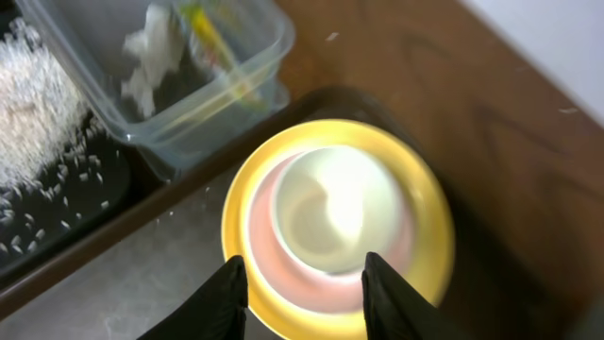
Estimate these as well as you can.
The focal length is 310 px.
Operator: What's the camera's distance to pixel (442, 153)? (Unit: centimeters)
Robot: 29.5
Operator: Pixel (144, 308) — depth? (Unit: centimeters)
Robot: 23.4
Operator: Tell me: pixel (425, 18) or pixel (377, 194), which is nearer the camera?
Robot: pixel (377, 194)
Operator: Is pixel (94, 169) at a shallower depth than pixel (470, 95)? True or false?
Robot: True.
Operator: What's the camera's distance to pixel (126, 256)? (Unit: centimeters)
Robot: 24.4
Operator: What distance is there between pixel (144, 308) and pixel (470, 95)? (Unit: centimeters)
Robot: 36.1
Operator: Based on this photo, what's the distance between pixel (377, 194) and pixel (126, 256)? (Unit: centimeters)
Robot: 20.3
